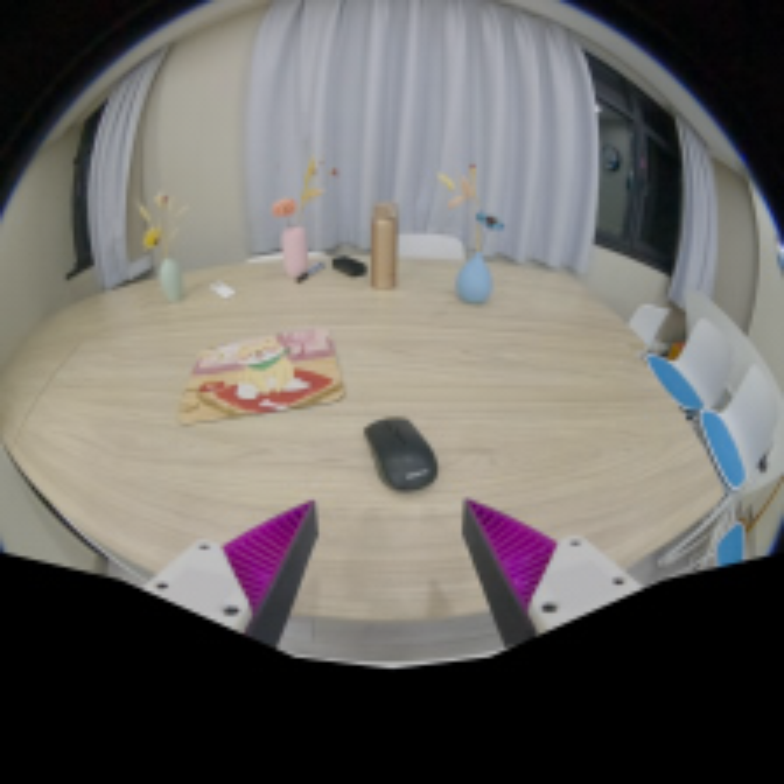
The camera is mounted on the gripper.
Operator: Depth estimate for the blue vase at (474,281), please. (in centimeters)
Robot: Approximately 64.1 centimeters
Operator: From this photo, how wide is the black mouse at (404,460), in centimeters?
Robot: Approximately 5.5 centimeters
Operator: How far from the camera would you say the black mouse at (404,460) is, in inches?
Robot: Approximately 12.2 inches
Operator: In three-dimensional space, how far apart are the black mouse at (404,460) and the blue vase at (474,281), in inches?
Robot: Approximately 19.3 inches
